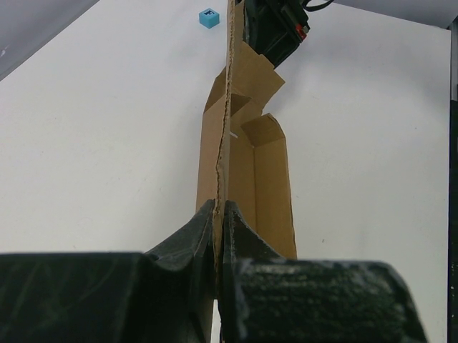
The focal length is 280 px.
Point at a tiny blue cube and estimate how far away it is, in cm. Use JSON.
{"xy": [207, 18], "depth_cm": 53.3}
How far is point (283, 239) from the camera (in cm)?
30.4
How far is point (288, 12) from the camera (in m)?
0.33
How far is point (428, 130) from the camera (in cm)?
43.0
